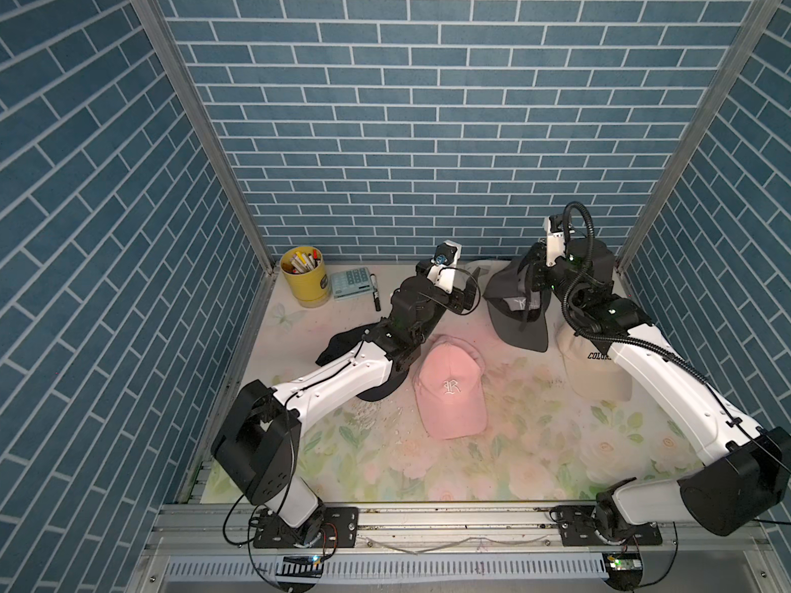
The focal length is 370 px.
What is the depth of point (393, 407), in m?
0.920
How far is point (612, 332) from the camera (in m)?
0.528
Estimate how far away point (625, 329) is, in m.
0.527
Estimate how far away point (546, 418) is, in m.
0.903
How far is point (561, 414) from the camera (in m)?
0.911
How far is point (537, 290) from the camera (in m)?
0.699
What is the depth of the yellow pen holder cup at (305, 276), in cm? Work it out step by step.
Endpoints: (305, 246), (305, 307)
Actual span: about 17.8 cm
Span in the image = 307 - 246 = 61 px
Distance = focal length * actual span / span in the image = 370 * 17.8 / 61 = 108.0 cm
